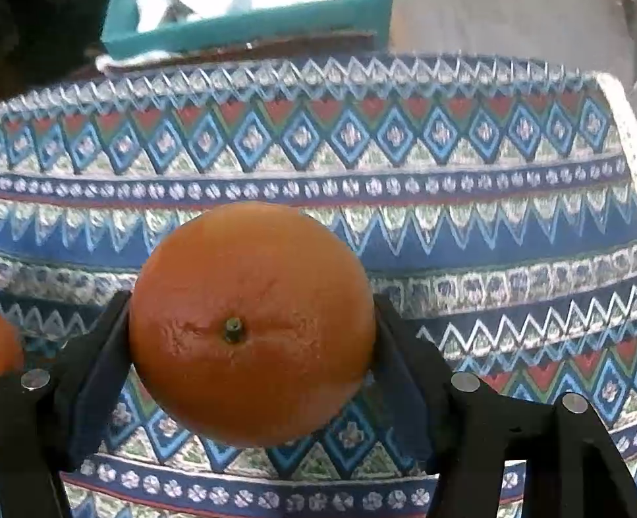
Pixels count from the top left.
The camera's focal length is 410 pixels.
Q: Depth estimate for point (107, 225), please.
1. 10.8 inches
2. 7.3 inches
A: 1
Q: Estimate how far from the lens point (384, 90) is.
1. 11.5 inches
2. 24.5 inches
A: 1
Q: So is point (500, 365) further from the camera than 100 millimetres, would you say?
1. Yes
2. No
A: 1
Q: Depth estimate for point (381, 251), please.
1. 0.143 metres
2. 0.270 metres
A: 2
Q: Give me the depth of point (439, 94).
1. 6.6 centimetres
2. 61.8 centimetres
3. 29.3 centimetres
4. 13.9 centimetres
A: 3
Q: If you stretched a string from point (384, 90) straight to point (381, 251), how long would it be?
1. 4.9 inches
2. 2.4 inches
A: 1
